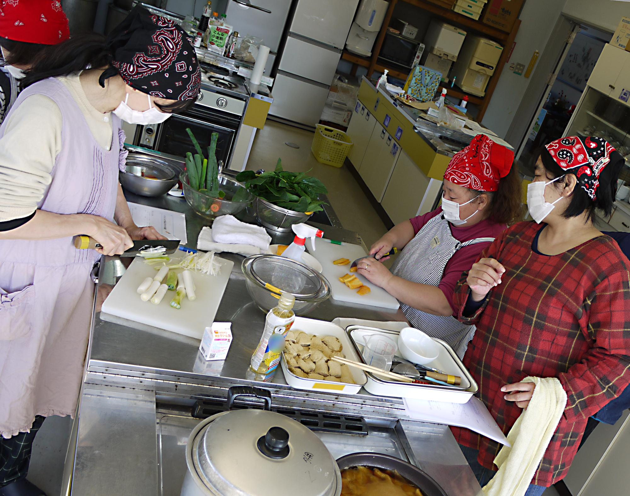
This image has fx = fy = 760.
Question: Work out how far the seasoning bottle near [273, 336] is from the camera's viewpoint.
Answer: Looks like 1.67 metres.

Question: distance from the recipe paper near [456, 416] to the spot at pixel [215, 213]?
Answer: I get 1.00 metres.

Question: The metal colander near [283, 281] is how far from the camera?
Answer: I'd estimate 2.06 metres.

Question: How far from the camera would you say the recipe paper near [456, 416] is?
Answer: Roughly 1.81 metres from the viewpoint.

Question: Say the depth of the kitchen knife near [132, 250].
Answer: Its depth is about 1.99 metres.

